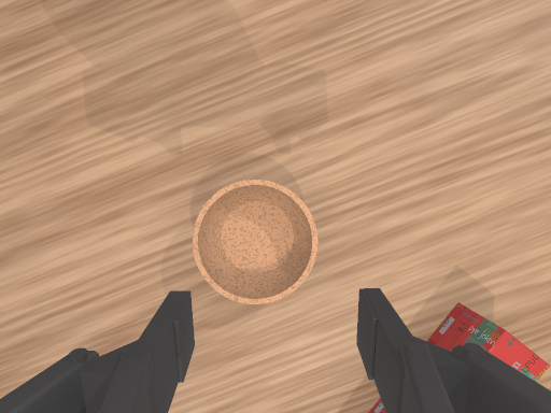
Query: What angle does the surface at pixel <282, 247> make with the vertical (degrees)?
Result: 90°
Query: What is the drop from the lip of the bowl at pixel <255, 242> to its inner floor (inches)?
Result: 1.3 inches
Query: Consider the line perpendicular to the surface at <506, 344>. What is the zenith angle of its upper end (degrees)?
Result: 0°
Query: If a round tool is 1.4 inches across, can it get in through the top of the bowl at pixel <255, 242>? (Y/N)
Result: Y
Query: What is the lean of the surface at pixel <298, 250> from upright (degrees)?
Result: 28°
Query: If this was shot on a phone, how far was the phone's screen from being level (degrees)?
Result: 2°
